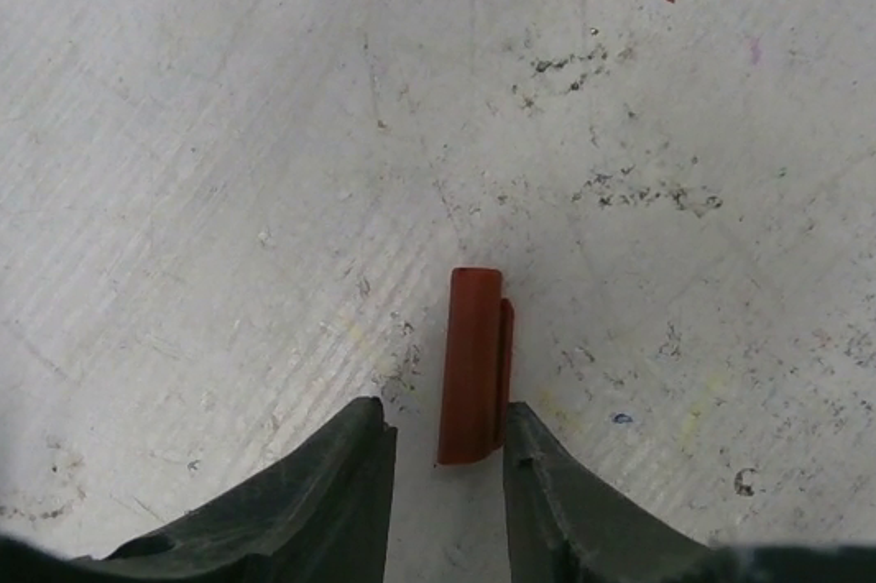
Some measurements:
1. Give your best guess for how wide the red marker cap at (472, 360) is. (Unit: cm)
1.4cm
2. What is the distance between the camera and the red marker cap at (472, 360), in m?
0.155m
